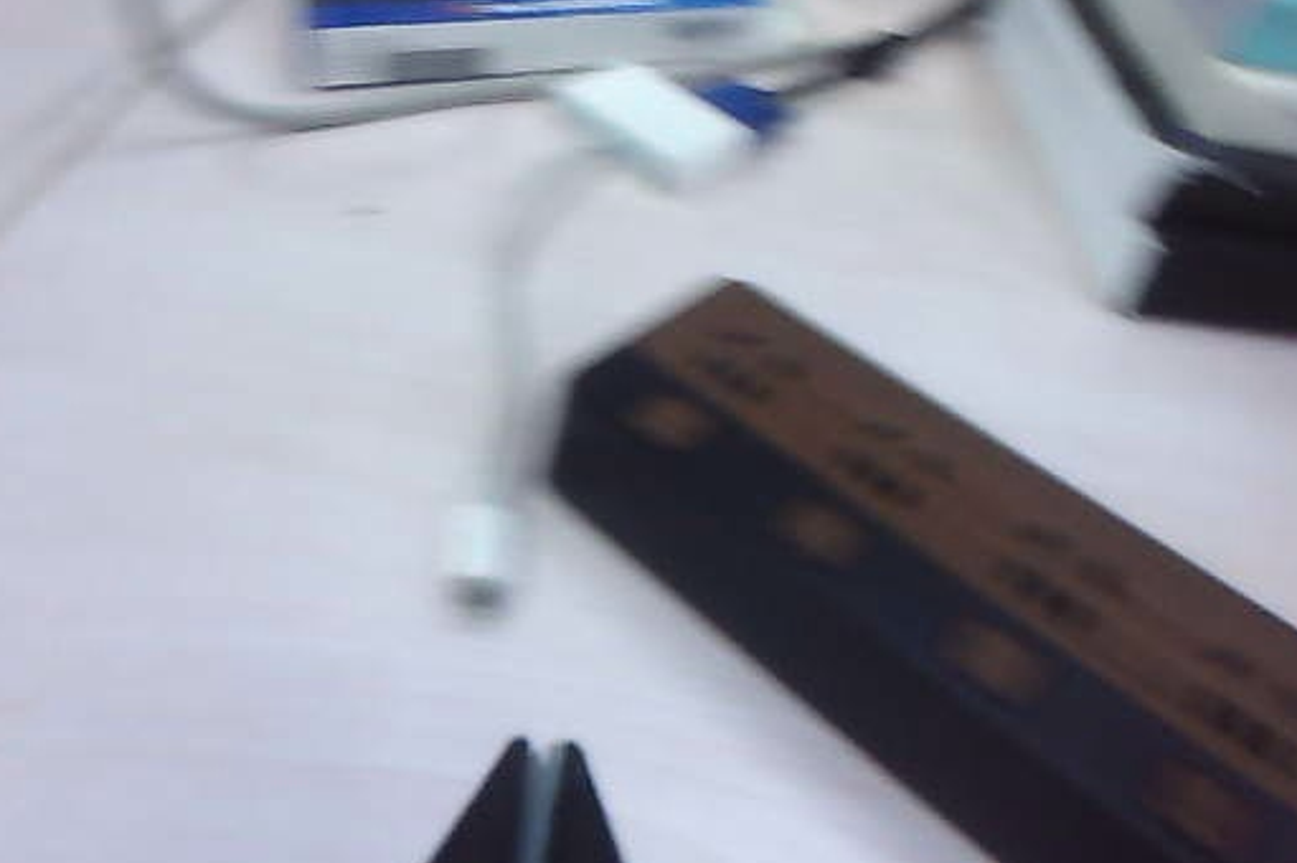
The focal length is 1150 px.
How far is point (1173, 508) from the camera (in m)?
0.311
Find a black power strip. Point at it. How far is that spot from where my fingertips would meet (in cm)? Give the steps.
Where the fingertips would meet: pixel (543, 757), depth ≈ 9.5 cm
Black power strip: pixel (1019, 661), depth ≈ 22.3 cm
Ahead = object depth − fingertip depth = 22.3 − 9.5 = 12.8 cm
Right of the fingertips ≈ 7.9 cm
Down from the fingertips ≈ 3.3 cm
Total distance = √(ahead² + right² + down²) = √(12.8² + 7.9² + 3.3²) = 15.4 cm
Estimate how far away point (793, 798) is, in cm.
22.6
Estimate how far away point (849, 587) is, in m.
0.230
